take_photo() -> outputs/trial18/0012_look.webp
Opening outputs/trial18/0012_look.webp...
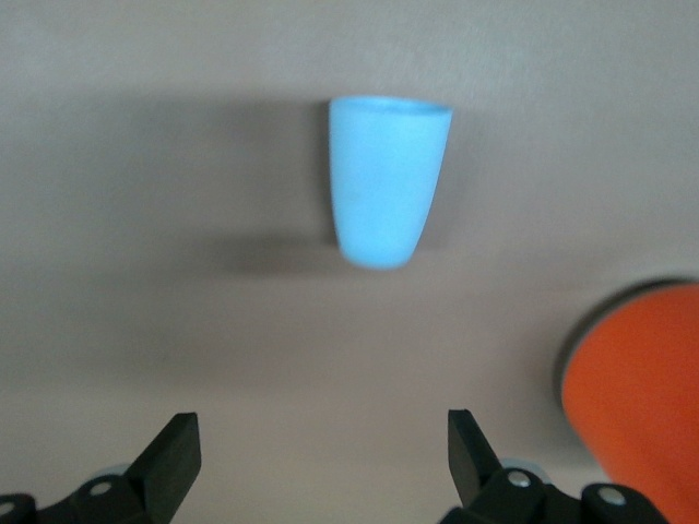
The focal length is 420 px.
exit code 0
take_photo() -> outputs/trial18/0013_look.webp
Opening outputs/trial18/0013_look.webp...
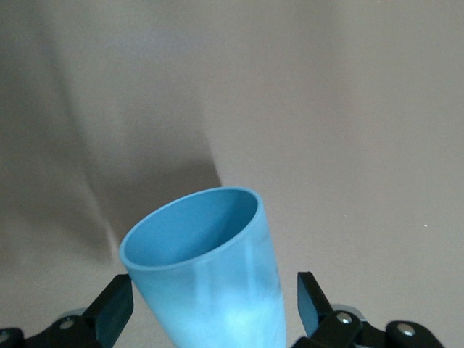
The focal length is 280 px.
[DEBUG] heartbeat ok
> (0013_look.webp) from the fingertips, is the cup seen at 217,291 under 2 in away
yes
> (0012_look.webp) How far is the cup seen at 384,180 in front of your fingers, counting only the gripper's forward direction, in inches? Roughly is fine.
4 in in the pointing direction.
